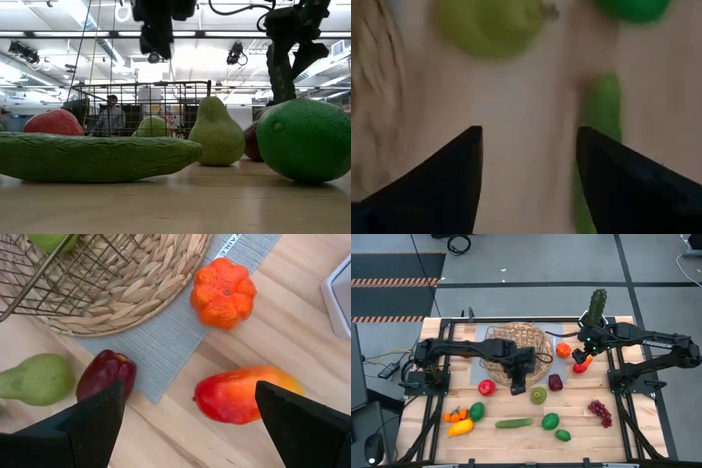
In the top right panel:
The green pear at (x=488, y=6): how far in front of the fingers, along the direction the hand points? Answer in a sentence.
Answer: The remaining forward travel before the fingers are even with the green pear at (x=488, y=6) is 11 centimeters.
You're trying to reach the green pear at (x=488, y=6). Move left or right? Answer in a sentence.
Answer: Relative to my fingers, the green pear at (x=488, y=6) is on my left.
